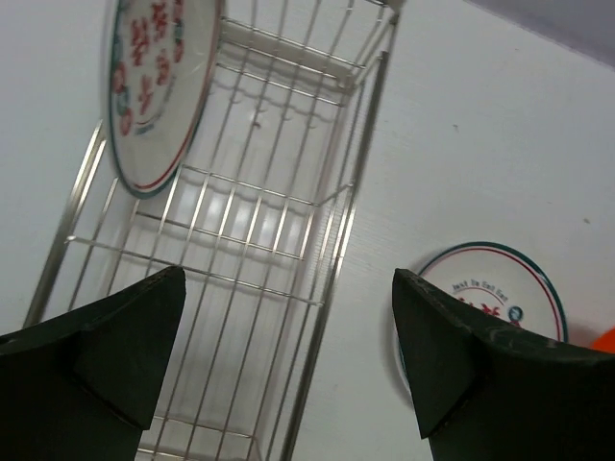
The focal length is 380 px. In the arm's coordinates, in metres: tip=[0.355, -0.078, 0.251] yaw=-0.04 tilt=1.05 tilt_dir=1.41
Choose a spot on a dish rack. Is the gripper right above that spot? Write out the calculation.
Dish rack: pixel (255, 213)
Where the gripper would land: (247, 286)
Gap right in the image ≈ 0.006 m
Gap up in the image ≈ 0.073 m
Image right, in the arm's axes = (cos(yaw), sin(yaw)) = (cos(-0.04), sin(-0.04)) = (0.999, -0.040)
Image up, in the arm's axes = (-sin(yaw), cos(yaw)) = (0.040, 0.999)
Move = gap right · image right + gap up · image up = 0.006 · (0.999, -0.040) + 0.073 · (0.040, 0.999) = (0.009, 0.073) m
Target = tip + move = (0.355, -0.078) + (0.009, 0.073) = (0.364, -0.005) m
Distance to move = √(0.009² + 0.073²) = 0.074 m
Lined up (within 0.02 m)? 0.074 ≥ 0.02, so no
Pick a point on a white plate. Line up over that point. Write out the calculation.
White plate: pixel (490, 276)
Where the gripper would land: (247, 286)
Gap right in the image ≈ 0.268 m
Gap up in the image ≈ 0.014 m
Image right, in the arm's axes = (cos(yaw), sin(yaw)) = (cos(-0.04), sin(-0.04)) = (0.999, -0.040)
Image up, in the arm's axes = (-sin(yaw), cos(yaw)) = (0.040, 0.999)
Move = gap right · image right + gap up · image up = 0.268 · (0.999, -0.040) + 0.014 · (0.040, 0.999) = (0.268, 0.003) m
Target = tip + move = (0.355, -0.078) + (0.268, 0.003) = (0.623, -0.075) m
Distance to move = √(0.268² + 0.003²) = 0.268 m
Lined up before the move (within 0.02 m)? 0.268 ≥ 0.02, so no
